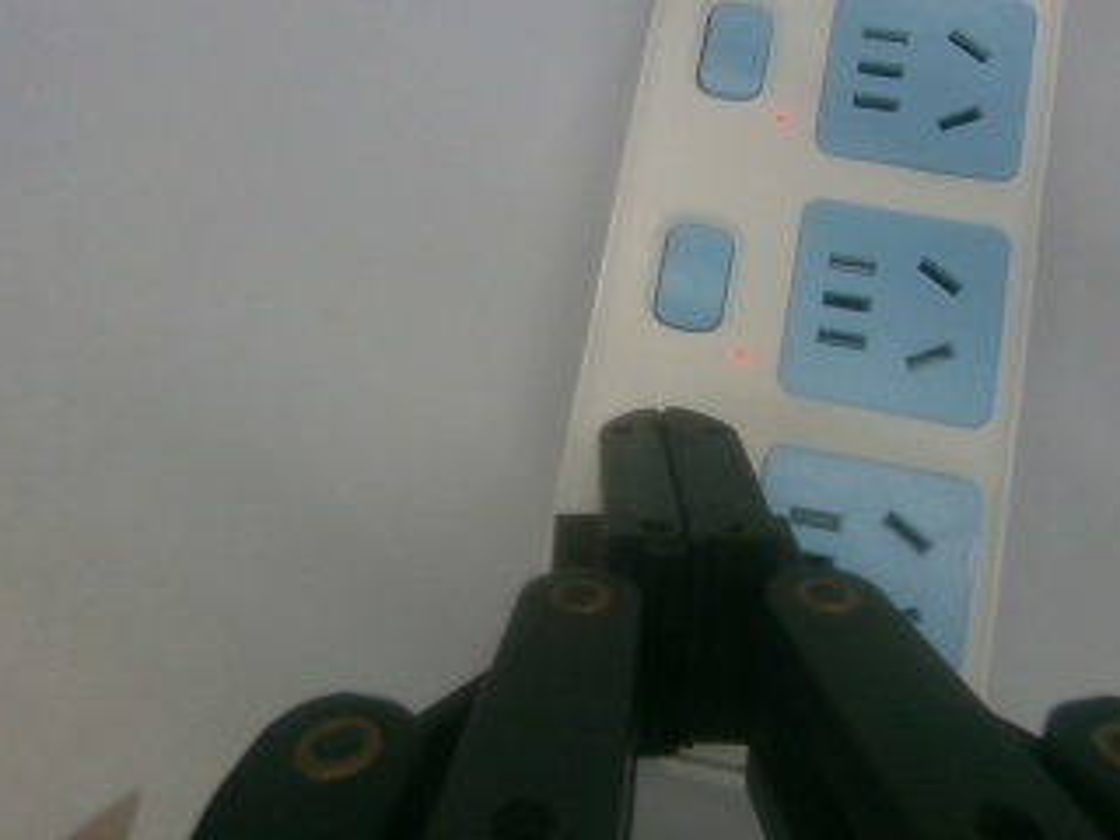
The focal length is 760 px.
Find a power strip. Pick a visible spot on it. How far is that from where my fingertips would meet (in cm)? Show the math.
Where the fingertips would meet: at (653, 464), depth ≈ 11.2 cm
Power strip: at (813, 295), depth ≈ 12.7 cm
Ahead = object depth - fingertip depth = 12.7 - 11.2 = 1.5 cm
Right of the fingertips ≈ 2.8 cm
Down from the fingertips ≈ -2.7 cm
Straight-line distance = √(ahead² + right² + down²) = √(1.5² + 2.8² + (-2.7)²) = 4.2 cm
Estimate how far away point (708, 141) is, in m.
0.13
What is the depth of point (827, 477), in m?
0.12
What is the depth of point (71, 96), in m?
0.17
